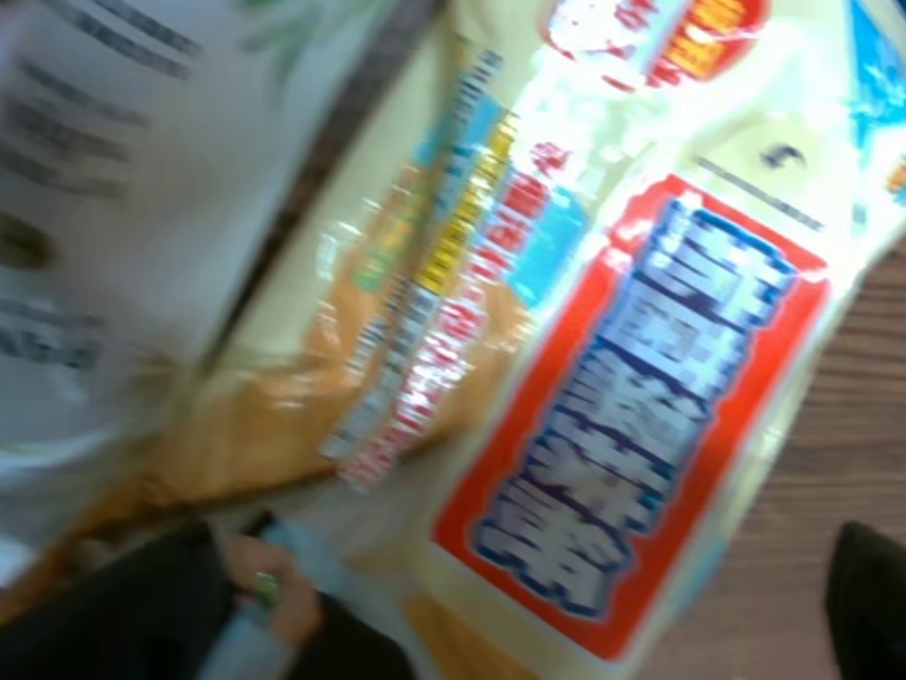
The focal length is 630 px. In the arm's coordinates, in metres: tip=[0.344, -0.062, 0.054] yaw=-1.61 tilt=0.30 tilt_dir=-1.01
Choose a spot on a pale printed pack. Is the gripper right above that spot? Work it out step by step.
Pale printed pack: at (54, 219)
Going straight down, the gripper lands at: (478, 476)
Error right in the picture ≈ -0.061 m
Error up in the picture ≈ 0.050 m
Picture right, in the arm's axes = (cos(yaw), sin(yaw)) = (cos(-1.61), sin(-1.61)) = (-0.039, -0.999)
Picture up, in the arm's axes = (-sin(yaw), cos(yaw)) = (0.999, -0.039)
Move = error right * picture right + error up * picture up = -0.061 * (-0.039, -0.999) + 0.050 * (0.999, -0.039) = (0.052, 0.059) m
Target = tip + move = (0.344, -0.062) + (0.052, 0.059) = (0.396, -0.003) m
Length of the move = sqrt(0.052^2 + 0.059^2) = 0.079 m
Lined up (within 0.02 m)? 0.079 >= 0.02, so no
